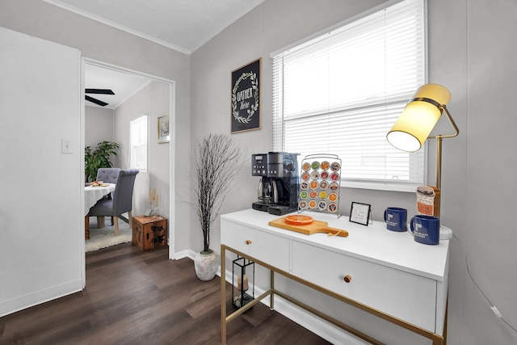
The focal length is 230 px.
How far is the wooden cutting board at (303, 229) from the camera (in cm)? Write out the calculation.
Endpoints: (277, 218), (348, 236)
Physical span ≈ 36.9 cm
Span in the image = √((348 - 277)² + (236 - 218)²) = 73 px
Depth = focal length · physical span / span in the image = 230 · 36.9 / 73 = 116.3 cm
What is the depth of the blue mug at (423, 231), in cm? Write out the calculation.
Endpoints: (424, 215), (424, 244)
Physical span ≈ 12.1 cm
Span in the image = 244 - 215 = 29 px
Depth = focal length · physical span / span in the image = 230 · 12.1 / 29 = 96.0 cm
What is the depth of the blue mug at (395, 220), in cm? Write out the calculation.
Endpoints: (395, 207), (395, 231)
Physical span ≈ 12.1 cm
Span in the image = 231 - 207 = 24 px
Depth = focal length · physical span / span in the image = 230 · 12.1 / 24 = 116.0 cm
